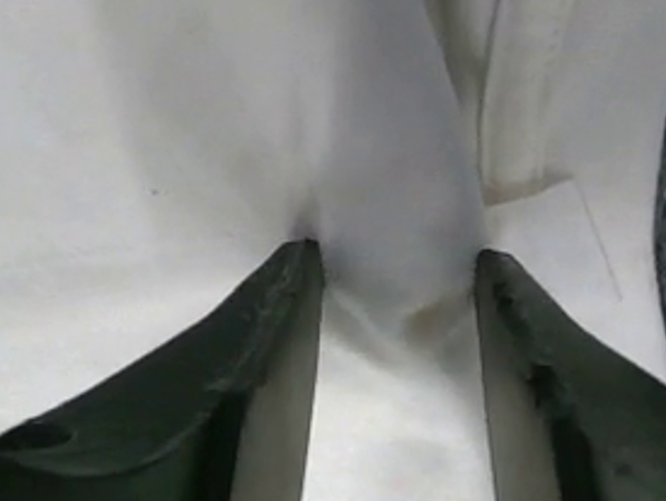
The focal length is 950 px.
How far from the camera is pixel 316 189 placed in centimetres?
14.5

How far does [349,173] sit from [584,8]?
0.042 meters

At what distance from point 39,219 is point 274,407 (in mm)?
78

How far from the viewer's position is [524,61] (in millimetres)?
136

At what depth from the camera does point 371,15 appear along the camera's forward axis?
0.125 m

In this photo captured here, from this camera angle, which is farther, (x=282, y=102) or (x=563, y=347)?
(x=282, y=102)

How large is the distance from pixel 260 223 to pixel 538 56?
0.169 feet

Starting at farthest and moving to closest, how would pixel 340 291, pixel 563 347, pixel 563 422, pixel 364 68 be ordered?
pixel 340 291, pixel 364 68, pixel 563 347, pixel 563 422

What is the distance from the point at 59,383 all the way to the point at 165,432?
0.110 metres

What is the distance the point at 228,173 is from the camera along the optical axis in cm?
14.9

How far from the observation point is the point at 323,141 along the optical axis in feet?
0.460

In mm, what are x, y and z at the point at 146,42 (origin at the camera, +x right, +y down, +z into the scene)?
(-27, -31, 140)

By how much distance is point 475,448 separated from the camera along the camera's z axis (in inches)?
6.68

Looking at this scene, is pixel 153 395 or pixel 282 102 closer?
pixel 153 395

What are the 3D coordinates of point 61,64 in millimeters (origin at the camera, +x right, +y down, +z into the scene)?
(-41, -29, 145)

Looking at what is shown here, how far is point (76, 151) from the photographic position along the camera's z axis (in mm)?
154

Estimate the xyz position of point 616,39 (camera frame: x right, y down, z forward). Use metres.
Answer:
(0.042, -0.031, 0.134)

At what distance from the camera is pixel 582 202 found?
0.155 m

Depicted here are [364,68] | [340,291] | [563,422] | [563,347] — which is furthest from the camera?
[340,291]

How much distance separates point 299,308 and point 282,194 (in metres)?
0.030

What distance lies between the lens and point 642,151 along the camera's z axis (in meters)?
0.149

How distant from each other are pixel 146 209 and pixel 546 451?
3.74 inches
